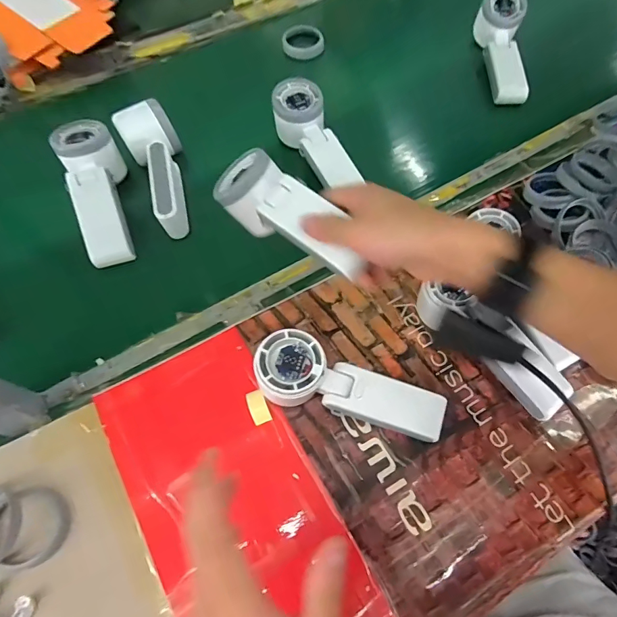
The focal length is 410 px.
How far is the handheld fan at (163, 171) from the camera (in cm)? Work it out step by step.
Edges: (130, 106), (188, 234)
Real size ≈ 15.7 cm
Size in the image = sqrt((188 - 130)^2 + (234 - 106)^2) = 141 px
Distance from the camera = focal length * real size / size in the image = 410 * 15.7 / 141 = 45.7 cm
